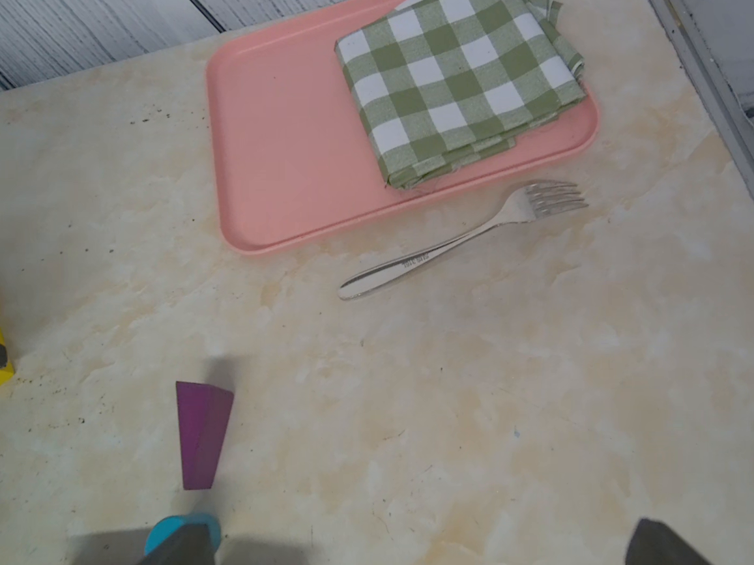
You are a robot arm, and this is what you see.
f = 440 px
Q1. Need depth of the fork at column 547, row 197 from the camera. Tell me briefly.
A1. The fork at column 547, row 197 sits about 12.6 inches away.

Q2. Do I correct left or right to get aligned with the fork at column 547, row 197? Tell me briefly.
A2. Going by the photo, right.

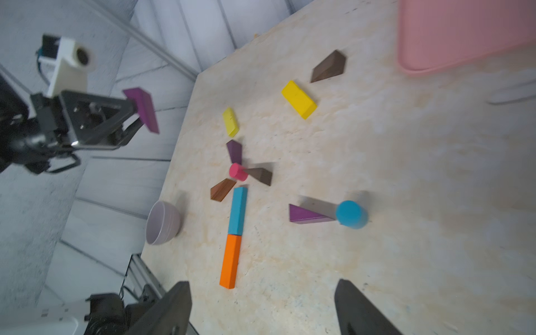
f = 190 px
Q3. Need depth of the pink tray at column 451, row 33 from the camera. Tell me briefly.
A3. The pink tray at column 451, row 33 sits about 8.8 inches away.

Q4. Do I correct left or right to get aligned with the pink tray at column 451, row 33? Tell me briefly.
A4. Going by the photo, right.

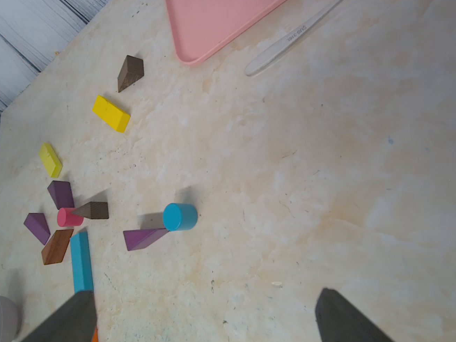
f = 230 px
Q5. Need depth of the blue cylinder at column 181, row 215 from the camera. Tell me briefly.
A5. The blue cylinder at column 181, row 215 sits about 10.0 inches away.

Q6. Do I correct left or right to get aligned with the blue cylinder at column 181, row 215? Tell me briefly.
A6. Going by the photo, left.

